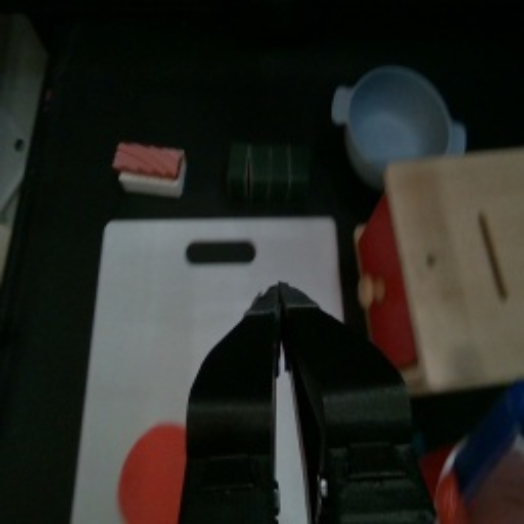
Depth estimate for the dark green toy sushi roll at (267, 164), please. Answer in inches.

Roughly 14.4 in.

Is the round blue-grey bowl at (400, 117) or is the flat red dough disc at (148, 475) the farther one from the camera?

My answer is the round blue-grey bowl.

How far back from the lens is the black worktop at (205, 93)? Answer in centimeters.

Maybe 42.8 cm.

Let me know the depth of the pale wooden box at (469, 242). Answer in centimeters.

Roughly 26.2 cm.

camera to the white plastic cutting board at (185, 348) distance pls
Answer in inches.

Roughly 13.2 in.

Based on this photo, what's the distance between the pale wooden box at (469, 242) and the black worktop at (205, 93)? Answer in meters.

Somewhere around 0.336 m.

